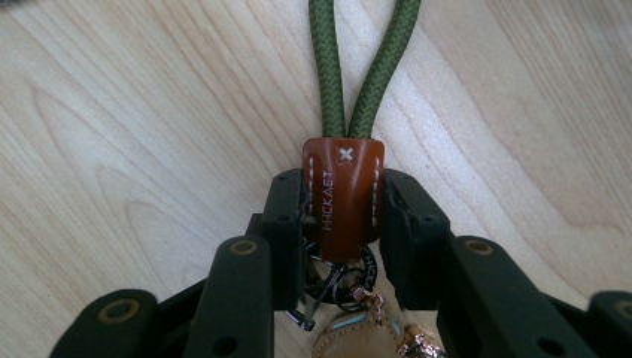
> The brown leather tag at [343, 160]: how long?
0.03 m
> How wide should I open the fingers to get around the brown leather tag at [343, 160]?
0.02 m
> The brown leather tag at [343, 160] — depth?
0.08 m
